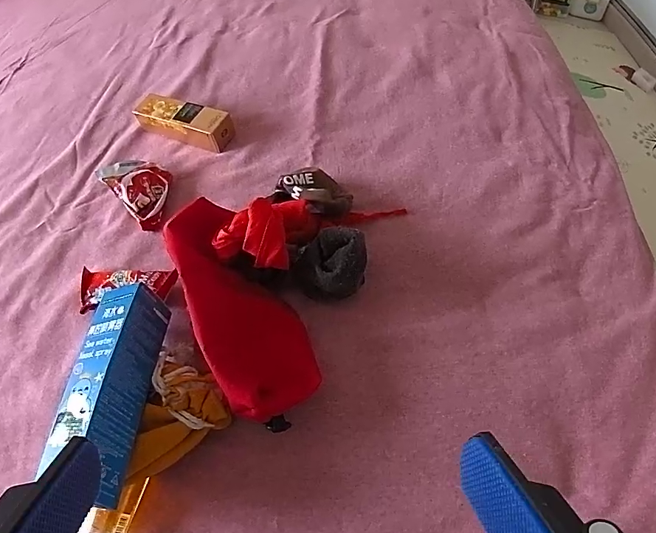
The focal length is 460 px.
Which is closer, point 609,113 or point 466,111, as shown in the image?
point 466,111

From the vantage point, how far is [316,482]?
1.022 feet

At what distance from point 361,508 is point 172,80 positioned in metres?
0.571

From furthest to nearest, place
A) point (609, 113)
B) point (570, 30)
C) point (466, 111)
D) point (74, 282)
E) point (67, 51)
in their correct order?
point (570, 30)
point (609, 113)
point (67, 51)
point (466, 111)
point (74, 282)

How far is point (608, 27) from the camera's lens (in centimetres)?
153.1

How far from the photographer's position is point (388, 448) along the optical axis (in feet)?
1.056

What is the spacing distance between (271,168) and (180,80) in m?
0.228

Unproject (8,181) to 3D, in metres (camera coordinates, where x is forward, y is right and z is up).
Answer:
(0.514, -0.442, 0.132)

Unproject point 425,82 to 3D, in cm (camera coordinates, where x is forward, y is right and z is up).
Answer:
(52.7, 12.5, 23.1)

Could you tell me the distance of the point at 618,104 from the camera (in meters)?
1.268

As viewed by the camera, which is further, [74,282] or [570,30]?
[570,30]

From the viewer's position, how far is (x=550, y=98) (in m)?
0.518

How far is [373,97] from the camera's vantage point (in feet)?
1.696

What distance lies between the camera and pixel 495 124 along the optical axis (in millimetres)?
491

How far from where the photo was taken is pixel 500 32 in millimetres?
593

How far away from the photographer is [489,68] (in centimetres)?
54.1

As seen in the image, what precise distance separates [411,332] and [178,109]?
14.12 inches

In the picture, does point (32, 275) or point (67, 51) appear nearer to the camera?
point (32, 275)

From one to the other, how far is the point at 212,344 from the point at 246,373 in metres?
0.031

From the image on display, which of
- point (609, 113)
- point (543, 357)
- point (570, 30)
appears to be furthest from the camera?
point (570, 30)

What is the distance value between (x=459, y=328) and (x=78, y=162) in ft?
1.607

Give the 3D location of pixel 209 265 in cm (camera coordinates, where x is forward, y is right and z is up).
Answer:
(34.3, -9.1, 0.1)

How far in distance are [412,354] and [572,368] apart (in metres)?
0.147
